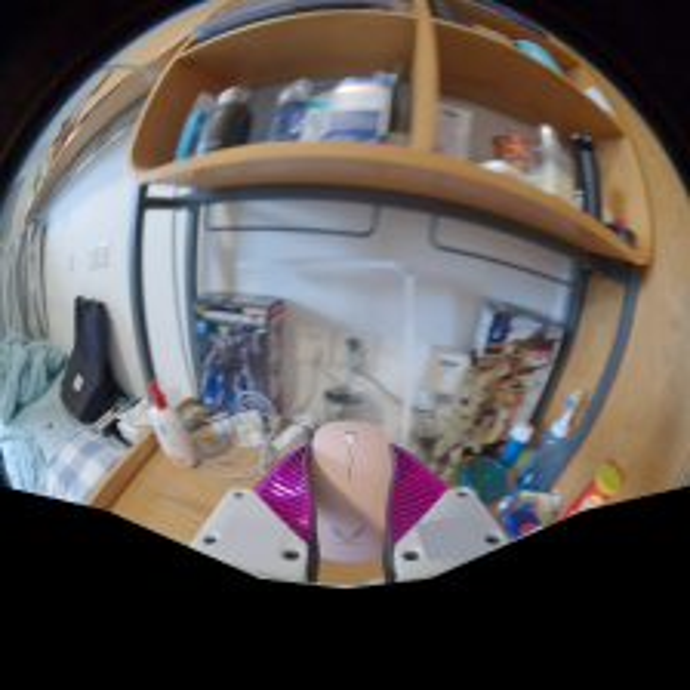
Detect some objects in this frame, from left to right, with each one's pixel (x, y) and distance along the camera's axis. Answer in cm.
- white bottle with red cap: [170, 432], 41.4 cm
- model kit box: [238, 340], 53.7 cm
- white cable: [247, 398], 59.5 cm
- teal round container: [485, 475], 49.2 cm
- blue bottle: [519, 435], 48.7 cm
- blue bottle: [543, 466], 42.3 cm

